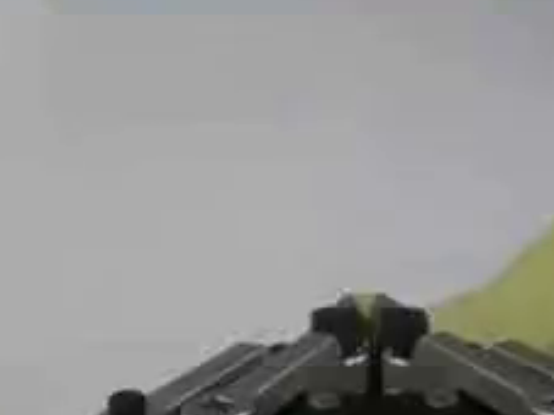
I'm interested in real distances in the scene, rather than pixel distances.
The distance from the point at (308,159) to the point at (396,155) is 46 mm.
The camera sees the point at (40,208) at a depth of 339 mm.
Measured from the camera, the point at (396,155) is 400 mm away.
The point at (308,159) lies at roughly 389 mm from the camera.
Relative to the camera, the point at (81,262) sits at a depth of 312 mm.
